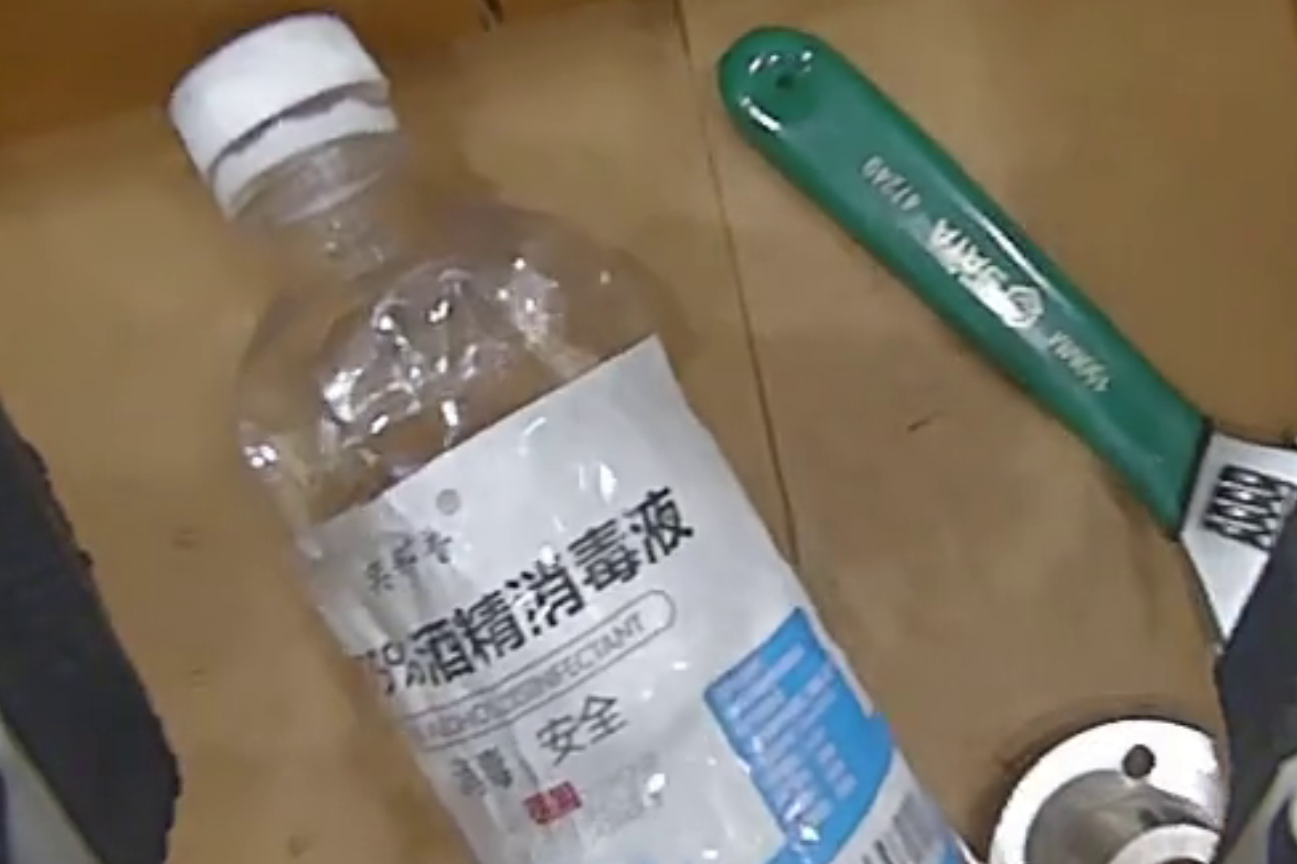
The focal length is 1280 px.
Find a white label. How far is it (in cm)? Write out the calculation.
Pixel: (700, 828)
Edge pixels: (468, 840), (819, 630)
Span in the image = √((819 - 468)² + (840 - 630)²) = 409 px
Real span ≈ 5.6 cm
Distance = focal length × real span / span in the image = 1280 × 5.6 / 409 = 17.5 cm
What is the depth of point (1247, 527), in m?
0.221
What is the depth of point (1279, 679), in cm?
10.3
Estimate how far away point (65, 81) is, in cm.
19.6
